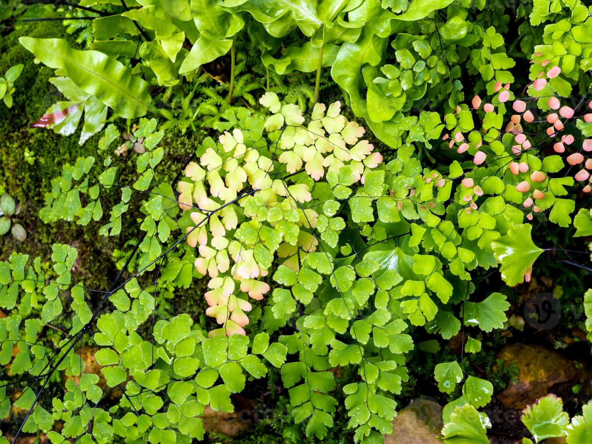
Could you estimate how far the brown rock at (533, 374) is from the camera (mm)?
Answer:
Approximately 611 mm.
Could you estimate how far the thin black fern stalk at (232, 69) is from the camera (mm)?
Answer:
Approximately 583 mm.
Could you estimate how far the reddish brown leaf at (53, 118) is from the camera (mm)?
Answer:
Approximately 655 mm.
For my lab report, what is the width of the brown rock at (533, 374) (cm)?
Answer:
Approximately 8.5 cm.
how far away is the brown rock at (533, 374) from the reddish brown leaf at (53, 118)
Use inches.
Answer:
Approximately 24.2 in.
